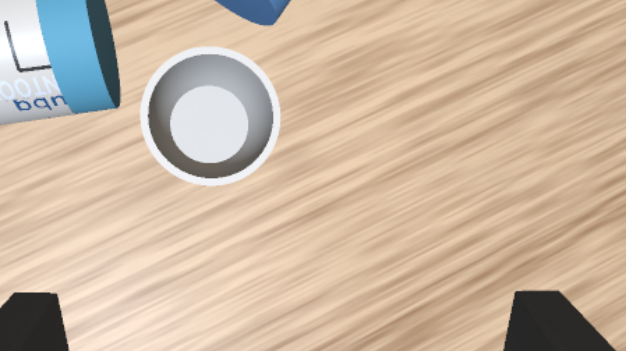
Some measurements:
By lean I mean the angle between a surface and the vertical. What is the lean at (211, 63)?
5 degrees.
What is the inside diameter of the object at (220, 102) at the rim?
4 cm.
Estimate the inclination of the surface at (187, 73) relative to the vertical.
8 degrees.
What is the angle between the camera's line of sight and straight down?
12 degrees.
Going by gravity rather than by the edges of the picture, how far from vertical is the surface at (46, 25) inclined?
82 degrees.
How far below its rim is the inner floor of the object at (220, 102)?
4 cm.
